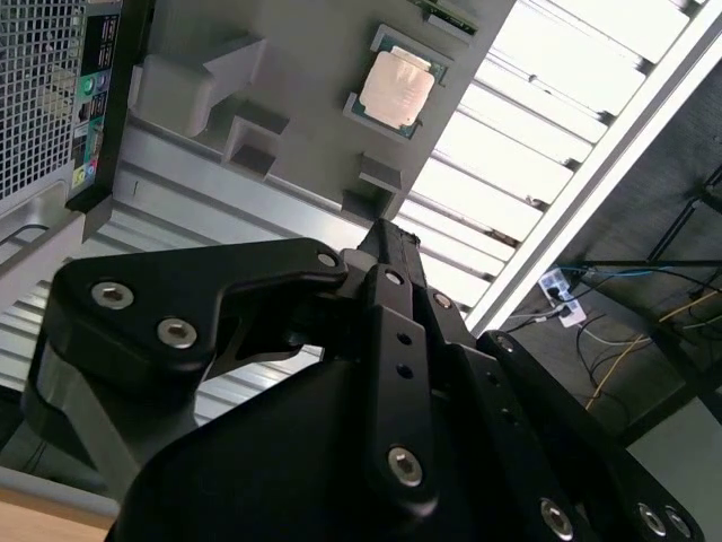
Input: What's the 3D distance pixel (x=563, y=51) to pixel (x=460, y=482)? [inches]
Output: I'd say 12.8 inches.
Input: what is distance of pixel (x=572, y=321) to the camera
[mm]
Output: 1392 millimetres.
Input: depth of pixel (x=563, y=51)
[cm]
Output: I'd estimate 30.8 centimetres.
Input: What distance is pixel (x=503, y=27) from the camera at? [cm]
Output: I'd say 30.1 centimetres.
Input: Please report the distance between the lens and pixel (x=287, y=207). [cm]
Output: The camera is 37.8 centimetres from pixel (x=287, y=207).
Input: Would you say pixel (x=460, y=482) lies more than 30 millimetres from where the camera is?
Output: Yes
